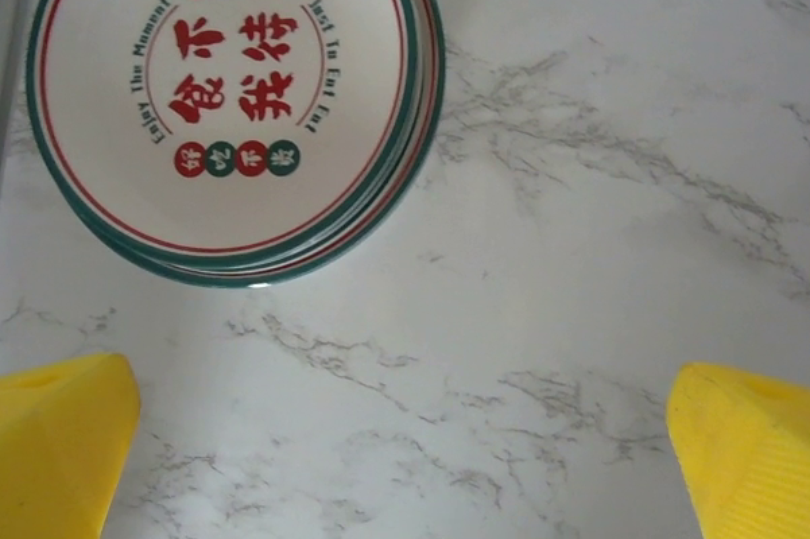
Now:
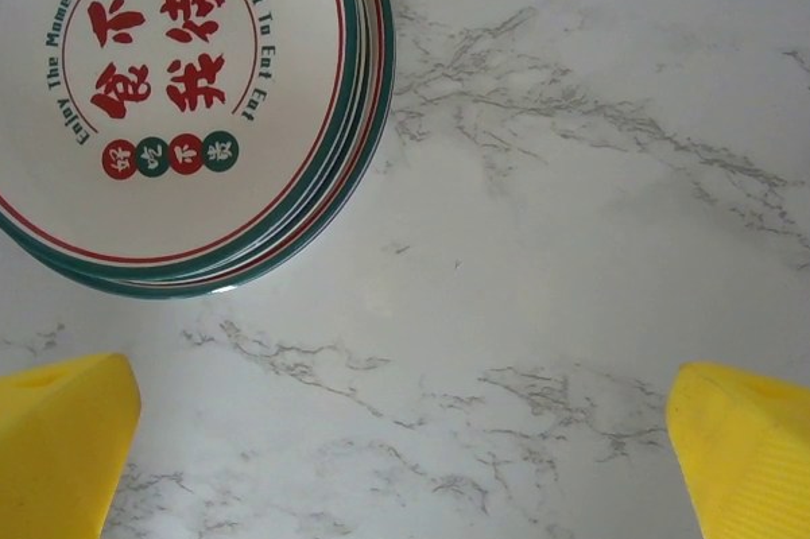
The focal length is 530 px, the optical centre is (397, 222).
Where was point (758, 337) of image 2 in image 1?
[753, 356]
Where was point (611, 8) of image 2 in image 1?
[633, 57]
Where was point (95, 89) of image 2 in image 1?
[173, 96]
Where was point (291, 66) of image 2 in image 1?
[354, 88]
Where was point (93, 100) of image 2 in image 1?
[171, 105]
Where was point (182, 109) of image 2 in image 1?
[251, 119]
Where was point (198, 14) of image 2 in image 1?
[273, 36]
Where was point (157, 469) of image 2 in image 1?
[191, 450]
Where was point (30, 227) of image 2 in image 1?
[105, 214]
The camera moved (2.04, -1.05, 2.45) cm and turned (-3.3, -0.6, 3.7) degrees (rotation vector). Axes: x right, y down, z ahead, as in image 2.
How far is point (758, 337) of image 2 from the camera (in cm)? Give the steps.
Match in image 1: (753, 356)
Lens distortion: small
Corrected for the turn = (753, 356) rotated by (3.3, 0.6, -3.7) degrees = (764, 302)
Parallax in y = 302 − 337 = -35 px
Pixels from centre = 302 − 222 = 80 px
Depth = (focal length × move down − pixels from centre × move ahead) ÷ parallax = (530 × (-1.05) − 80 × 2.45) ÷ (-35) = (-556.5 − 196) ÷ (-35) = -752.5 ÷ (-35) = 21.5 cm
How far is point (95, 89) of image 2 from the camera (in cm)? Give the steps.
Match in image 1: (173, 96)
Lens distortion: small
Corrected for the turn = (173, 96) rotated by (3.3, 0.6, -3.7) degrees = (168, 79)
Parallax in x = 168 − 95 = 73 px
Pixels from centre = 168 − 397 = -229 px
Depth = (focal length × move right − pixels from centre × move ahead) ÷ parallax = (530 × 2.04 − (-229) × 2.45) ÷ 73 = (1081.2 − (-561.05)) ÷ 73 = 1642.25 ÷ 73 = 22.5 cm
